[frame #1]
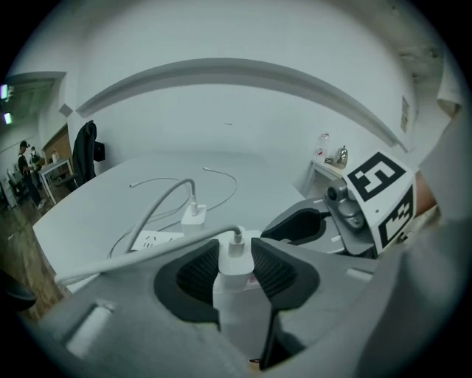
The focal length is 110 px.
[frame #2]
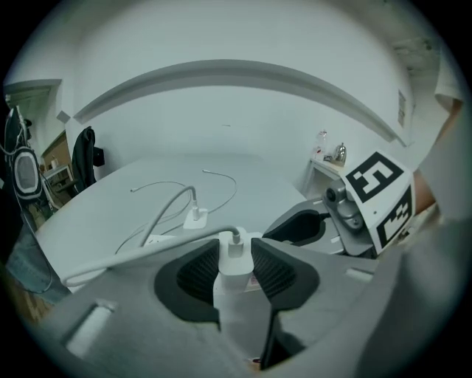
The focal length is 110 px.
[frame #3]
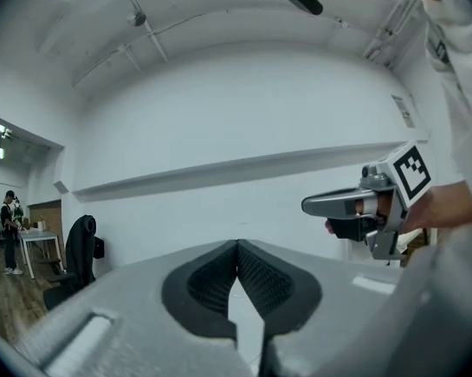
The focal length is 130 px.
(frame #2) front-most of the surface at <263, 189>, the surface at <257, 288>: the surface at <257, 288>
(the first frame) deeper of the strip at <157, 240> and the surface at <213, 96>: the surface at <213, 96>
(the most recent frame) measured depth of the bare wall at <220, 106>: 1.036 m
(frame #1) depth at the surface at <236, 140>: 0.970 m
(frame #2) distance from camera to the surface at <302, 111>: 0.818 m
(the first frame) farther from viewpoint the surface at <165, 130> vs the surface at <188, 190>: the surface at <165, 130>
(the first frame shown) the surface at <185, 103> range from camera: 0.818 m
